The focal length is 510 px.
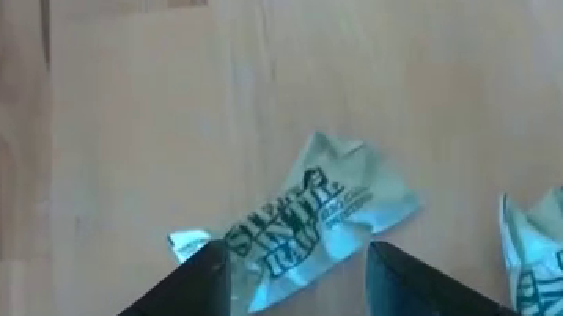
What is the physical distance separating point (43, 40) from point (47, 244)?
5.6cm

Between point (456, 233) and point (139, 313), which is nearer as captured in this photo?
point (139, 313)

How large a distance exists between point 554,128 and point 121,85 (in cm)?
11.2

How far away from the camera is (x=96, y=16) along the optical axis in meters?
0.138

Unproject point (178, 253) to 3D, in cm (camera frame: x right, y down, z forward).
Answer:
(-2.4, 2.2, 11.7)

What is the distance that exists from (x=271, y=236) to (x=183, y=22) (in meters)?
0.064

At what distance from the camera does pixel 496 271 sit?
12.0 cm

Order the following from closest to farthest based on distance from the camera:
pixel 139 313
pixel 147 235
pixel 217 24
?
pixel 139 313 < pixel 147 235 < pixel 217 24

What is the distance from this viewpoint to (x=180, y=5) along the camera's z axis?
14.1 centimetres

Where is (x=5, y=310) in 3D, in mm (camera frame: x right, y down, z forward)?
(-63, 35, 111)

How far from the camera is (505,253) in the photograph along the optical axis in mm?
115

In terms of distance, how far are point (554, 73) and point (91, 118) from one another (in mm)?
121

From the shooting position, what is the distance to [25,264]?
0.115m

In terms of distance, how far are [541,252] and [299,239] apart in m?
0.051

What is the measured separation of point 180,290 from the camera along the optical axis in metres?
0.078

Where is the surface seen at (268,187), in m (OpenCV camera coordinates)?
(-0.003, 0.007, 0.124)

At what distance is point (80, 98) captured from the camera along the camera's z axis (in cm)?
13.0

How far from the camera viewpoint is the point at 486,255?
121mm

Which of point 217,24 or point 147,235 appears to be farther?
point 217,24

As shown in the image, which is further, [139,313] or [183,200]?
[183,200]

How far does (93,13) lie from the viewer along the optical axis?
5.45 inches

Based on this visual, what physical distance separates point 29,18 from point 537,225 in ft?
0.454

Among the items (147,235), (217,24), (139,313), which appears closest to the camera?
(139,313)
